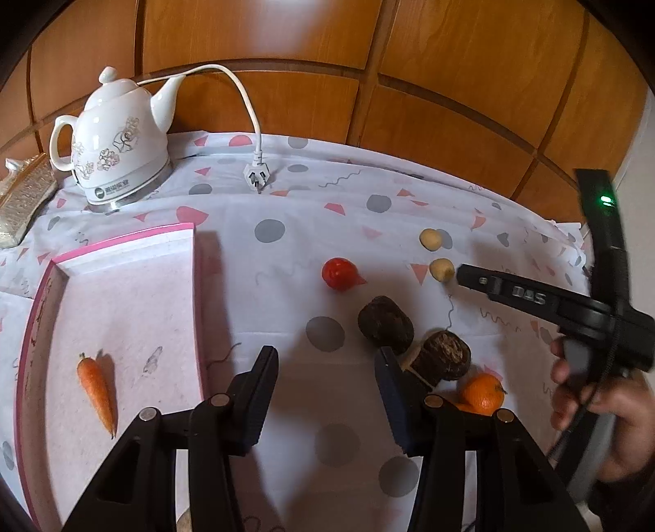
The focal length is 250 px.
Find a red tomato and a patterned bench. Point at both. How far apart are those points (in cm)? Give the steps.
Red tomato: at (339, 273), depth ≈ 20.3 cm
Patterned bench: at (287, 197), depth ≈ 26.8 cm
Difference in the image plane ≈ 10.5 cm
Depth difference = 26.8 − 20.3 = 6.5 cm
Straight-line distance = √(difference in the image plane² + depth difference²) = √(10.5² + 6.5²) = 12.3 cm
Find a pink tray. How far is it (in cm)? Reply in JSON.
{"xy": [123, 250], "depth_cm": 18.2}
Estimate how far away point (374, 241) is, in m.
0.27
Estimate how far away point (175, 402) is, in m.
0.13
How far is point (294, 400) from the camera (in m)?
0.15
